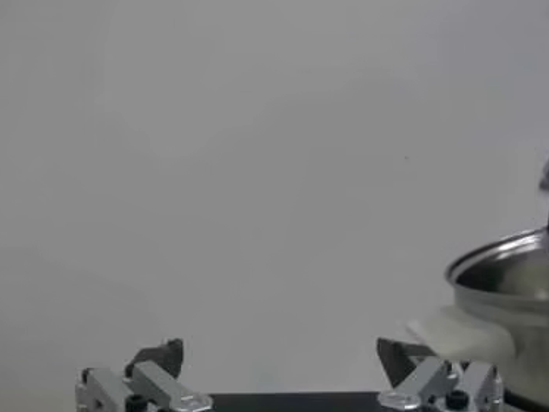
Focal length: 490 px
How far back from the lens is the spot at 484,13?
Its depth is about 655mm.
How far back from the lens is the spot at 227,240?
Its depth is about 671mm.
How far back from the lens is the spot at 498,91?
Its depth is about 658mm.
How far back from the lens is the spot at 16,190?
Its depth is about 678mm.
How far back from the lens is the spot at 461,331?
Its depth is about 317mm.
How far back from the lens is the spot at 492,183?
Its depth is about 661mm.
